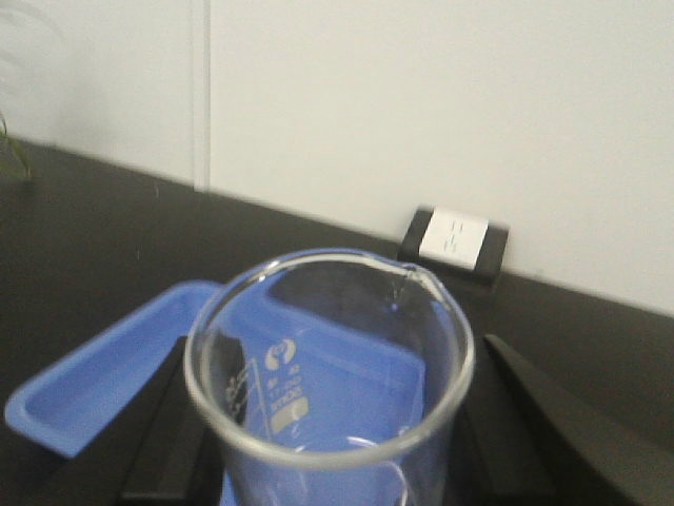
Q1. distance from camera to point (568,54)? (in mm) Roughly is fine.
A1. 716 millimetres.

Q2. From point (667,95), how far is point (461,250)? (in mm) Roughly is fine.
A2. 336 millimetres.

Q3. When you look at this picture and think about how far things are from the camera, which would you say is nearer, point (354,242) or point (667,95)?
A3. Point (667,95).

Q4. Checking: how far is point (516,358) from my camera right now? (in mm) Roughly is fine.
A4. 100 millimetres.

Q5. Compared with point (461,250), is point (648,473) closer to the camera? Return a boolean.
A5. True

